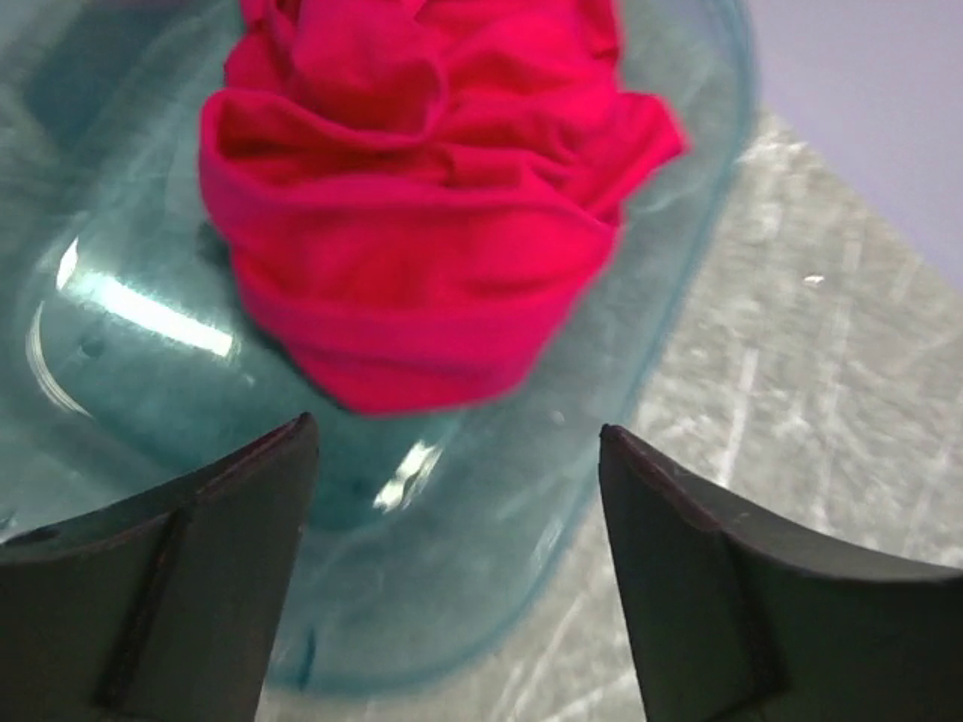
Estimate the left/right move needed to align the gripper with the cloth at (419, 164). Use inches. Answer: left: 0.7 inches
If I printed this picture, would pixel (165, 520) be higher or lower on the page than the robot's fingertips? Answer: lower
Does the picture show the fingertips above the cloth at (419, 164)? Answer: no
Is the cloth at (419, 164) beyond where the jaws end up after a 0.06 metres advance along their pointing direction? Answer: yes
